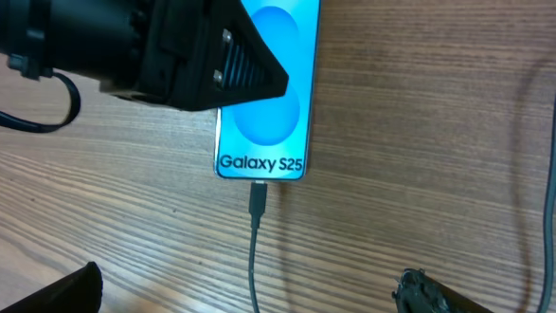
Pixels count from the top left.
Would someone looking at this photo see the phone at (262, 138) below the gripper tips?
No.
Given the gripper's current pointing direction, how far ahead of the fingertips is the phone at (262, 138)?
15.7 centimeters.
